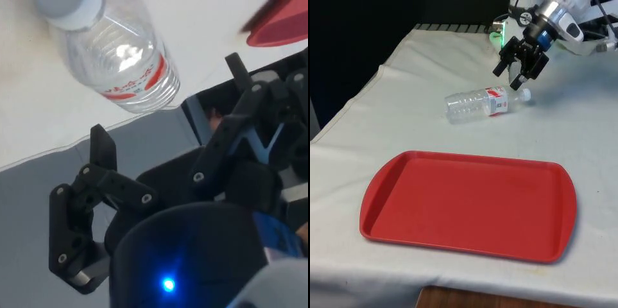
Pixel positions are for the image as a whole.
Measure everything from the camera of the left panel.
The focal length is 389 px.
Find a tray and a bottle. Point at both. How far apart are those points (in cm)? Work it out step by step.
Tray: at (288, 26), depth: about 50.8 cm
Bottle: at (118, 61), depth: about 22.9 cm
Gap across the image: about 24.9 cm
Depth gap = 50.8 - 22.9 = 27.9 cm
Distance = sqrt(gap across the image^2 + depth gap^2) = sqrt(24.9^2 + 27.9^2) = 37.4 cm
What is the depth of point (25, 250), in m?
1.129
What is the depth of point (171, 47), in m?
0.414
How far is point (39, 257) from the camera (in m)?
1.128
